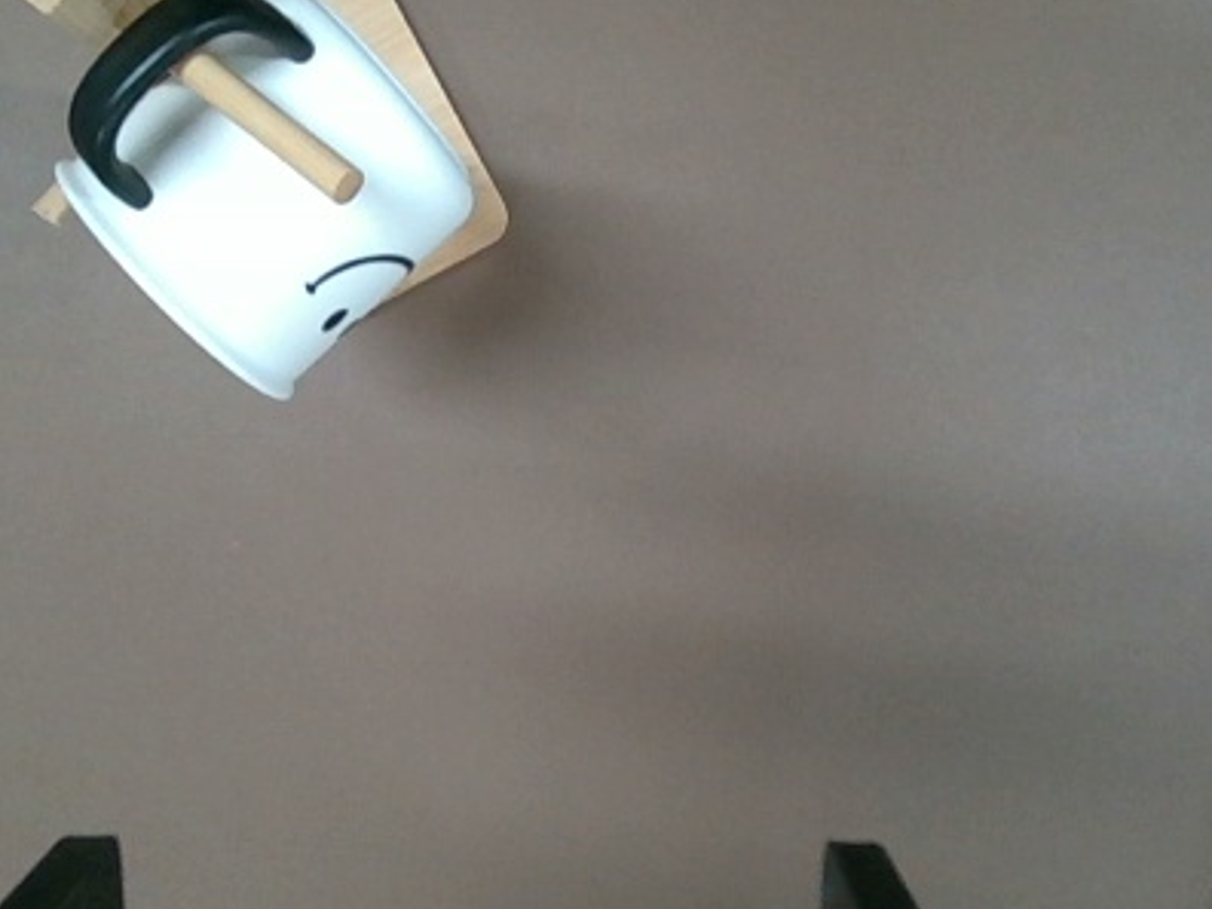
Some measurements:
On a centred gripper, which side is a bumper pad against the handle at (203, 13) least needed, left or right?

Right.

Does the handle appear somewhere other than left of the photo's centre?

No.

